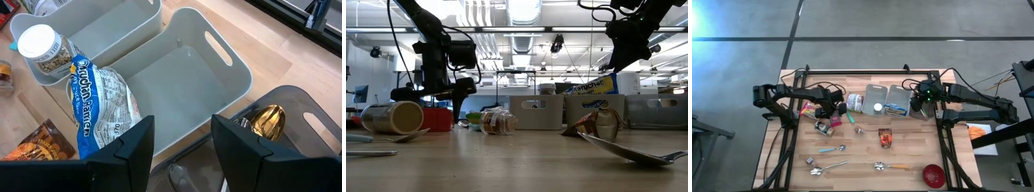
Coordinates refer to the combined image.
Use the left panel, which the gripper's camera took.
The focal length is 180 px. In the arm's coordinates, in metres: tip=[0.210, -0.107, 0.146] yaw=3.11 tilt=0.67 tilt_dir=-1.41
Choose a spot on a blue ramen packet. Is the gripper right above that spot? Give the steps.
Blue ramen packet: at (96, 101)
Where the gripper would land: (192, 137)
Offset right in the image ≈ -0.087 m
Offset up in the image ≈ 0.028 m
Image right, in the arm's axes = (cos(yaw), sin(yaw)) = (cos(3.11), sin(3.11)) = (-1.000, 0.032)
Image up, in the arm's axes = (-sin(yaw), cos(yaw)) = (-0.032, -1.000)
Move = offset right × image right + offset up × image up = -0.087 × (-1.000, 0.032) + 0.028 × (-0.032, -1.000) = (0.086, -0.031) m
Target = tip + move = (0.210, -0.107) + (0.086, -0.031) = (0.296, -0.138) m
Distance to move = √(0.086² + (-0.031)²) = 0.091 m
Lined up (within 0.02 m)? 0.091 ≥ 0.02, so no
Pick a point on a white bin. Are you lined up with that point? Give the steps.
White bin: at (207, 75)
Where the gripper would land: (192, 137)
Offset right in the image ≈ 0.029 m
Offset up in the image ≈ 0.099 m
Image right, in the arm's axes = (cos(yaw), sin(yaw)) = (cos(3.11), sin(3.11)) = (-1.000, 0.032)
Image up, in the arm's axes = (-sin(yaw), cos(yaw)) = (-0.032, -1.000)
Move = offset right × image right + offset up × image up = 0.029 × (-1.000, 0.032) + 0.099 × (-0.032, -1.000) = (-0.032, -0.098) m
Target = tip + move = (0.210, -0.107) + (-0.032, -0.098) = (0.178, -0.205) m
Distance to move = √((-0.032)² + (-0.098)²) = 0.103 m
Lined up (within 0.02 m)? 0.103 ≥ 0.02, so no
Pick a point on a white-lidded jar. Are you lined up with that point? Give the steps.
White-lidded jar: at (39, 48)
Where the gripper would land: (192, 137)
Offset right in the image ≈ -0.163 m
Offset up in the image ≈ 0.092 m
Image right, in the arm's axes = (cos(yaw), sin(yaw)) = (cos(3.11), sin(3.11)) = (-1.000, 0.032)
Image up, in the arm's axes = (-sin(yaw), cos(yaw)) = (-0.032, -1.000)
Move = offset right × image right + offset up × image up = -0.163 × (-1.000, 0.032) + 0.092 × (-0.032, -1.000) = (0.160, -0.097) m
Target = tip + move = (0.210, -0.107) + (0.160, -0.097) = (0.370, -0.204) m
Distance to move = √(0.160² + (-0.097)²) = 0.187 m
Lined up (within 0.02 m)? 0.187 ≥ 0.02, so no
